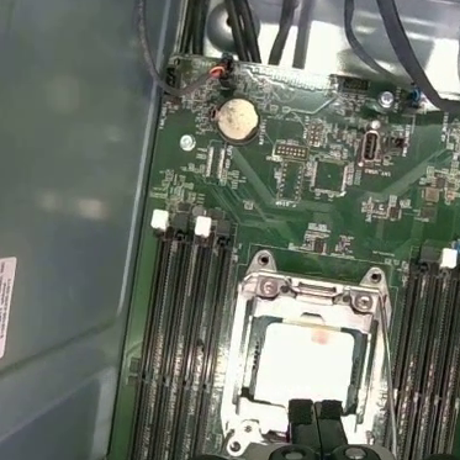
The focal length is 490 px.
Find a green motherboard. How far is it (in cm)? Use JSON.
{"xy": [349, 183], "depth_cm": 24.3}
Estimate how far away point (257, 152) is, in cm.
24.3
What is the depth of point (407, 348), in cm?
23.8
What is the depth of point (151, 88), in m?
0.23
